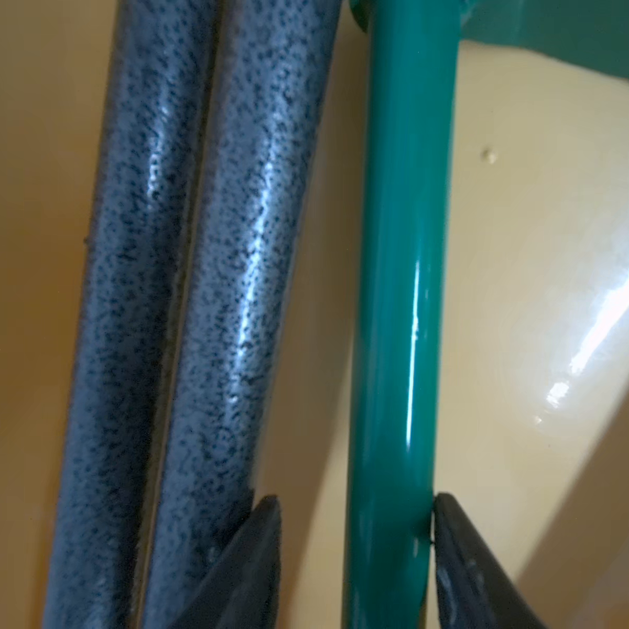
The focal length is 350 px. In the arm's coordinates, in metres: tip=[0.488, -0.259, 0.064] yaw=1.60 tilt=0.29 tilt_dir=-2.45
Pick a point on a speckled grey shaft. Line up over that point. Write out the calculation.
Speckled grey shaft: at (165, 31)
Spot straight below the gripper: (357, 512)
Error right in the image: about -0.040 m
Error up in the image: about 0.108 m
Image right, in the arm's axes = (cos(yaw), sin(yaw)) = (cos(1.60), sin(1.60)) = (-0.029, 1.000)
Image up, in the arm's axes = (-sin(yaw), cos(yaw)) = (-1.000, -0.029)
Move = error right * image right + error up * image up = -0.040 * (-0.029, 1.000) + 0.108 * (-1.000, -0.029) = (-0.107, -0.043) m
Goal = tip + move = (0.488, -0.259) + (-0.107, -0.043) = (0.381, -0.302) m
Length of the move = sqrt((-0.107)^2 + (-0.043)^2) = 0.115 m
Lined up to begin with (within 0.02 m)? 0.115 >= 0.02, so no
